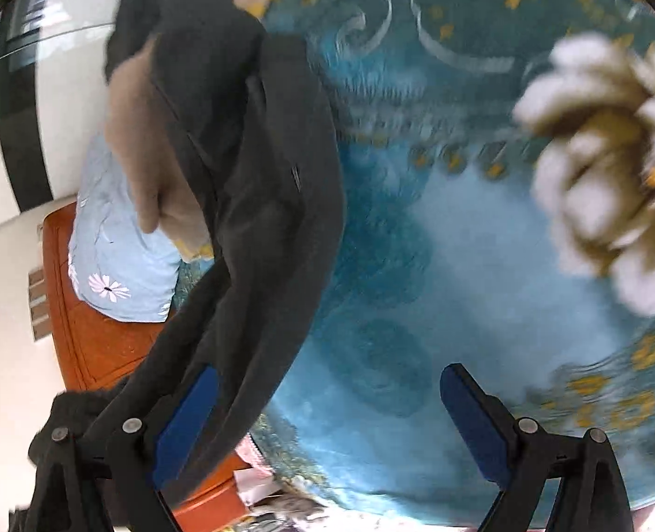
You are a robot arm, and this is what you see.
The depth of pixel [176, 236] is 45.5 cm.
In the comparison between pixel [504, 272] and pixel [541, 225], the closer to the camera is pixel [541, 225].
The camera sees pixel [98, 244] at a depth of 62.2 cm.
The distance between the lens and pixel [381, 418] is 27.0 cm.
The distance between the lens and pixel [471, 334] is 17.4 cm.
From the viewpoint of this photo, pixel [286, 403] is 46.3 cm away.
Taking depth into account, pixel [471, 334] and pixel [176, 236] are 46.9 cm apart.
